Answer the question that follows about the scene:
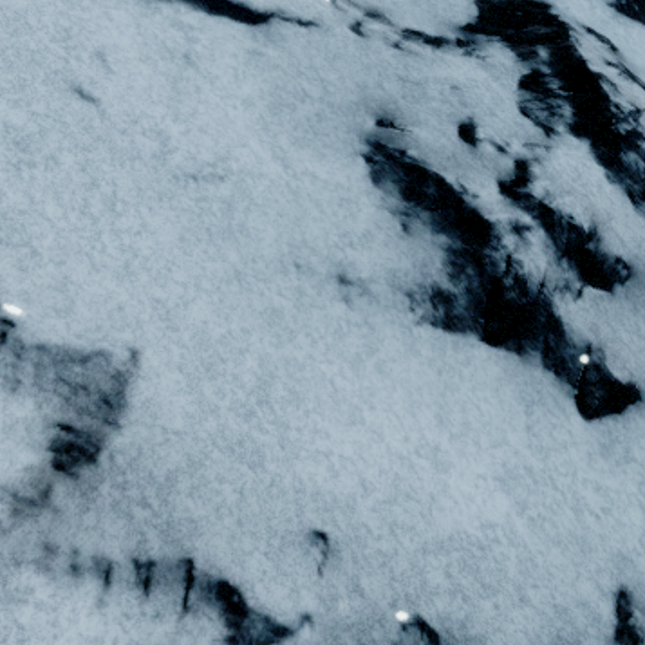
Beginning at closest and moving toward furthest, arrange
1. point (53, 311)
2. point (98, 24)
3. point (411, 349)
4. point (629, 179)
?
point (53, 311), point (411, 349), point (98, 24), point (629, 179)

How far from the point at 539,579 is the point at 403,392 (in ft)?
4.44

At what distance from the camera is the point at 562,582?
304cm

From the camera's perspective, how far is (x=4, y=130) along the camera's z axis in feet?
12.5

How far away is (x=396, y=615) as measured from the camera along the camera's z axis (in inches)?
107

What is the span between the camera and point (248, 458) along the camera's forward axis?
3059 millimetres

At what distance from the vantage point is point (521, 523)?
3227 millimetres

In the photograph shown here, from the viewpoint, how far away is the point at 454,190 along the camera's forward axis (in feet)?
14.3

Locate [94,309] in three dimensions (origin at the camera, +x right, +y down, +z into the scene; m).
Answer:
(-1.16, -0.04, 3.30)

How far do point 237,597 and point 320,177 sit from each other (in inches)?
111

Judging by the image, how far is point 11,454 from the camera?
2.74 metres

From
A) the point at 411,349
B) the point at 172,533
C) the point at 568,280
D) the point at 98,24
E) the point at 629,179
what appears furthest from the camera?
the point at 629,179

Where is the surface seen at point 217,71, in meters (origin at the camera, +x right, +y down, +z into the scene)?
(-0.70, -1.79, 4.56)

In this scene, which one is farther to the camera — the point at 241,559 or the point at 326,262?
the point at 326,262

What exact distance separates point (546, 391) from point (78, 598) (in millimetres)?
2923

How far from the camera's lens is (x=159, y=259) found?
362cm

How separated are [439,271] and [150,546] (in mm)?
2515

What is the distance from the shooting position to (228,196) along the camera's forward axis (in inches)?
157

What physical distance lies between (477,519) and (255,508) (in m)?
1.28

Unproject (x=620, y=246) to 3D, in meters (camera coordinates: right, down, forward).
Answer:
(2.43, -0.62, 4.44)

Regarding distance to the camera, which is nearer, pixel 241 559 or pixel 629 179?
pixel 241 559

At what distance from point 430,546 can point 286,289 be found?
1.78 m

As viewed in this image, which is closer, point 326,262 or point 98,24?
point 326,262
